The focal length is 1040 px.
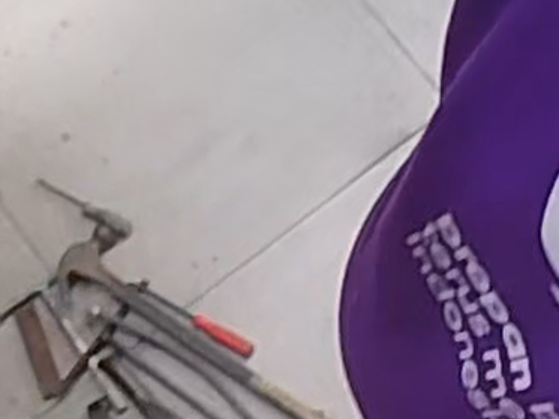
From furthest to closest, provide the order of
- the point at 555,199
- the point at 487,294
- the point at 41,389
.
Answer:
the point at 41,389, the point at 487,294, the point at 555,199

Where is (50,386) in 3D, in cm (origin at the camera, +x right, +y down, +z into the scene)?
(-30.7, 23.9, 140.6)

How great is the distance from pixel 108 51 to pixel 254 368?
0.50 metres

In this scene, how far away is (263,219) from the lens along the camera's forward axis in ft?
4.71

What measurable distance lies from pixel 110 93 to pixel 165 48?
0.10 meters

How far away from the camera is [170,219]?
4.746ft

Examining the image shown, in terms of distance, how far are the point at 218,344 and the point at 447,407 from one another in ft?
3.28

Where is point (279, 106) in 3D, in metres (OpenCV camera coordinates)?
(0.001, -0.144, 1.469)

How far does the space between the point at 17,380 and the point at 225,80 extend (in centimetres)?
50.5

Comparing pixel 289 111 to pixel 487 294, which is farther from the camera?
pixel 289 111

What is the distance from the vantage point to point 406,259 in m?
0.40

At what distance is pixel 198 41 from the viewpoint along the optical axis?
4.919 feet

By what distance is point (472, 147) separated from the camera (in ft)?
1.05

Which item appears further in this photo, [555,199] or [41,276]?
[41,276]

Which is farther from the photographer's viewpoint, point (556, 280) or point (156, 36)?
point (156, 36)

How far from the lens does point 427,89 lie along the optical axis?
144.5 cm

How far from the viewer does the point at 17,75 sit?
1.51 metres

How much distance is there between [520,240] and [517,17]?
0.07 meters

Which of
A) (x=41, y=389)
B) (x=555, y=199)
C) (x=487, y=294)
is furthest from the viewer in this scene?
(x=41, y=389)

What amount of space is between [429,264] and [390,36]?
110.3 centimetres

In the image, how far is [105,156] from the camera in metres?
1.47

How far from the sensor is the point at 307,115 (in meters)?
1.47

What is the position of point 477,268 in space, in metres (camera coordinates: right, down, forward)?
(0.069, 0.021, 0.358)
